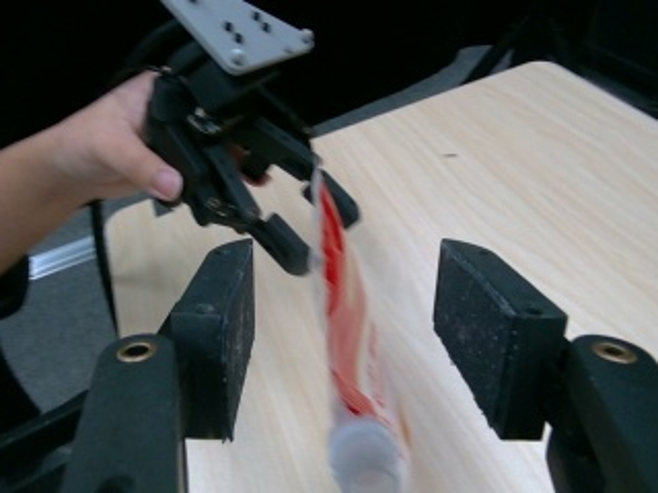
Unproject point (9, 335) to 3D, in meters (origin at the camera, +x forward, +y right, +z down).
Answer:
(1.126, -0.839, 0.235)

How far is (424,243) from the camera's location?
421mm

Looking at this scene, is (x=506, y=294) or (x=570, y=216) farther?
(x=570, y=216)

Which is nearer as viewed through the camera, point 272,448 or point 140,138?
point 140,138

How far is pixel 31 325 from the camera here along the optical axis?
1139 mm

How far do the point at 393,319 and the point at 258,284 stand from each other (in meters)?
0.13

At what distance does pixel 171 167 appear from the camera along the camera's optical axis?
0.795 feet

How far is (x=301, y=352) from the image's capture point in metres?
0.36

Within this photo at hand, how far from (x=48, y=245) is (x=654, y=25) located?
1845 millimetres

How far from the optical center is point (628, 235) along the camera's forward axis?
1.331 feet

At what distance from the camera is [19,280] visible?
372 millimetres

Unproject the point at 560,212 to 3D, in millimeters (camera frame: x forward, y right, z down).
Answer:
(429, 217, -32)

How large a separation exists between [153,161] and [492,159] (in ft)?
1.21

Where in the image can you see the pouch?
(346, 317)

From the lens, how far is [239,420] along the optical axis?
1.083ft

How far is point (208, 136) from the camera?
0.24 meters

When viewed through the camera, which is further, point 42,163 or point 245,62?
point 42,163

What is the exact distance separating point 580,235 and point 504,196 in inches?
3.02
